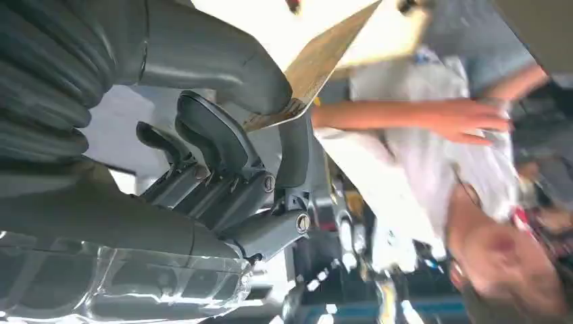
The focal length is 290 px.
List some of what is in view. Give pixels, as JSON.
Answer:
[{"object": "card", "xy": [317, 64]}]

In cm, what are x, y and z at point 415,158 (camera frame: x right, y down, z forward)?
(27.7, -1.3, 63.1)

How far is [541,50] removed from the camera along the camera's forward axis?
24.0 cm

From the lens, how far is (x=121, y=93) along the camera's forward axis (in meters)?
1.90

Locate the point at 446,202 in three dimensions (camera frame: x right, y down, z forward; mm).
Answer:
(348, 85, 635)

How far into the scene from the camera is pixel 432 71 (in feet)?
2.10

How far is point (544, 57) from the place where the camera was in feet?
0.77

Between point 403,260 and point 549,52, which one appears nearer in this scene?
point 549,52

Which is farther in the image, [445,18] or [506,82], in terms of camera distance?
[506,82]

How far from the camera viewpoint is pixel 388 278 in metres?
1.89

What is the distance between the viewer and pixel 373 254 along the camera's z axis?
6.402 feet

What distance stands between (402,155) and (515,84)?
0.44m

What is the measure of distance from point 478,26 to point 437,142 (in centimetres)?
23.4

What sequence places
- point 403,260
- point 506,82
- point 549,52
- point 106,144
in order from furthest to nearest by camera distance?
point 106,144, point 403,260, point 506,82, point 549,52

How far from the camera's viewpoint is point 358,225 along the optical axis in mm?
2131

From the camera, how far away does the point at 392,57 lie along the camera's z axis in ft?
1.91

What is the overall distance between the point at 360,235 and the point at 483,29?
1.77 metres

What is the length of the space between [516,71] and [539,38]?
67.2 cm
